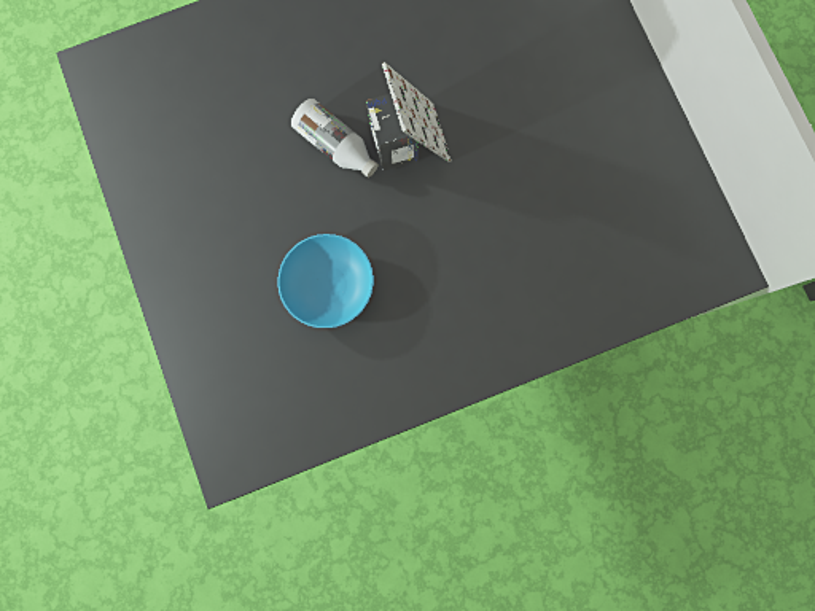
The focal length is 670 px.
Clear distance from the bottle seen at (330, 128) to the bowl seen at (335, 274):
4.9 in
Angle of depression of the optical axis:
81 deg
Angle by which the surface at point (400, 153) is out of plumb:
0 deg
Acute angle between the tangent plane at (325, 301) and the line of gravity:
87 deg
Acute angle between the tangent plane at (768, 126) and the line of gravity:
0 deg
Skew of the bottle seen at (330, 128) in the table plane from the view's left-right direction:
41 deg
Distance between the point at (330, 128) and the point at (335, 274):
10.3 in
